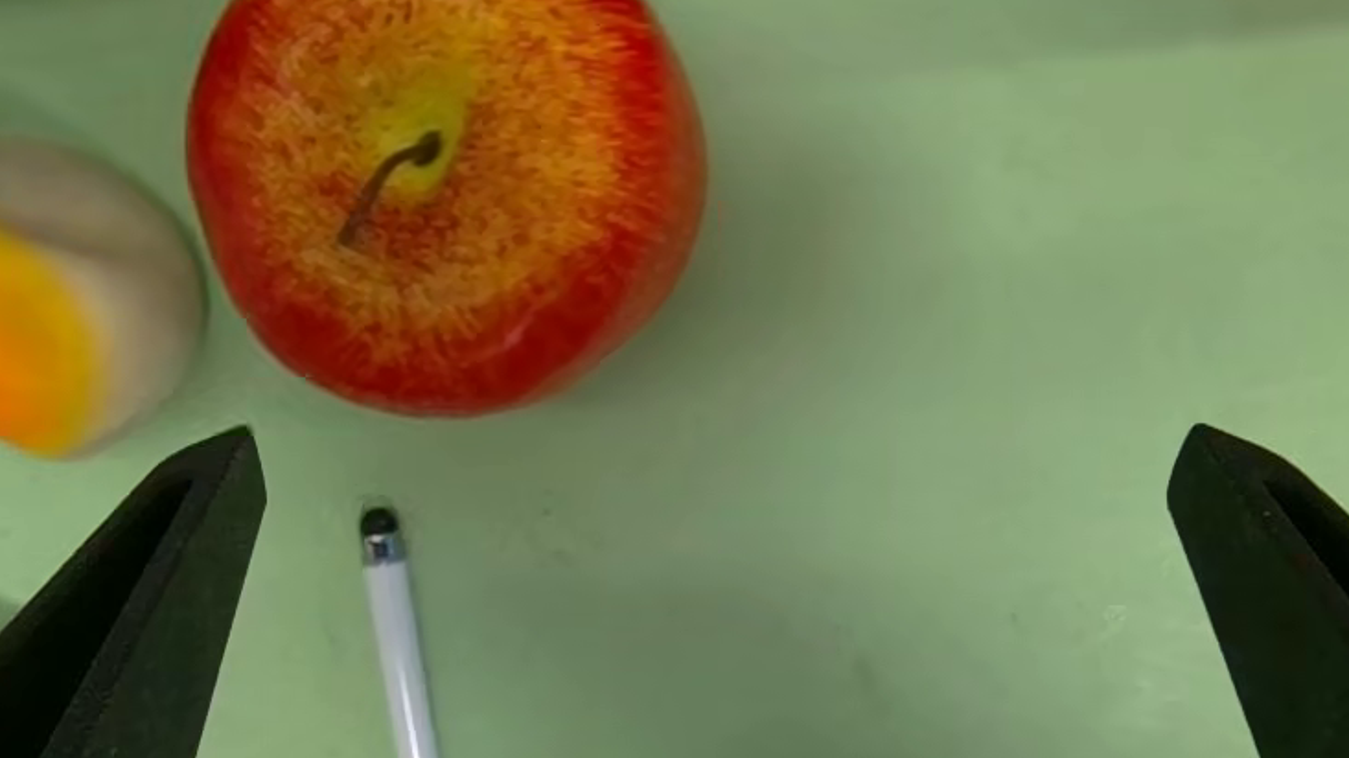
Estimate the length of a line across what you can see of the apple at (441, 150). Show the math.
True size ~ 7.0 cm
Edge pixels: (200, 211), (689, 89)
Size in the image = sqrt((689 - 200)**2 + (211 - 89)**2) = 504 px
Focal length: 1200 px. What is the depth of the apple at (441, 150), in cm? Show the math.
Depth = focal length * true size / size in the image = 1200 * 7.0 / 504 = 16.7 cm
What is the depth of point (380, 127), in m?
0.164
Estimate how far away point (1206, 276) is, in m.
0.205
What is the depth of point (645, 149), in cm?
15.8
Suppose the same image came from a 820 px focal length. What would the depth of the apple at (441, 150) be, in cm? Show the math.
Depth = focal length * true size / size in the image = 820 * 7.0 / 504 = 11.4 cm
